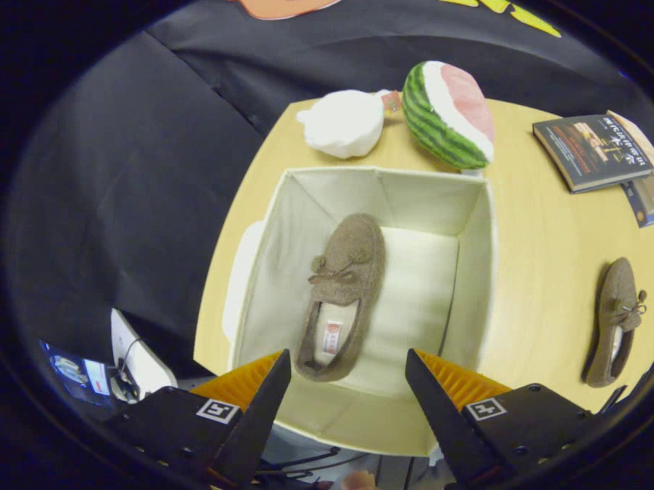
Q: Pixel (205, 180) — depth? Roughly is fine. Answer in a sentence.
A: The camera sees pixel (205, 180) at a depth of 756 mm.
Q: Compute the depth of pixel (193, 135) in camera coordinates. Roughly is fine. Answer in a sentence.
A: The estimated depth of pixel (193, 135) from the camera is 626 mm.
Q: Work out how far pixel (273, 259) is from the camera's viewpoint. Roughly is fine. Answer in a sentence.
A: The depth of pixel (273, 259) is 217 mm.
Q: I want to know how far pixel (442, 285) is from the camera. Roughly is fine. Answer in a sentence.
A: Pixel (442, 285) has a depth from the camera of 272 mm.
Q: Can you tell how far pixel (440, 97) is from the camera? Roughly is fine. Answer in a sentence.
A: The camera is separated from pixel (440, 97) by 241 mm.
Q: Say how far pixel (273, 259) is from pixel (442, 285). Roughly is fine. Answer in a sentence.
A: The Euclidean distance from pixel (273, 259) to pixel (442, 285) measures 210 mm.
